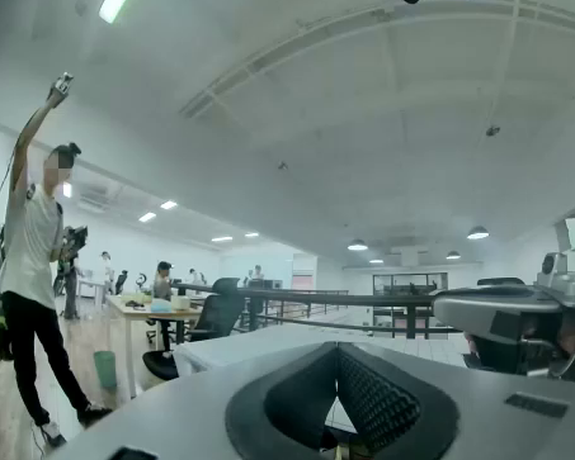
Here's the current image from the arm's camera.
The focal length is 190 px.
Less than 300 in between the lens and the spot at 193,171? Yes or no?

yes

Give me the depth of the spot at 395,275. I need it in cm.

I'd estimate 596.2 cm.

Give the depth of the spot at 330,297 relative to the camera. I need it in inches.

53.5 in, roughly.

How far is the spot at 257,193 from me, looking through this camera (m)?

3.816 m from the camera.

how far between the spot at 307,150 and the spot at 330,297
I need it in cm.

roughly 281.0 cm

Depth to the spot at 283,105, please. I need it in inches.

Maybe 104.3 in.

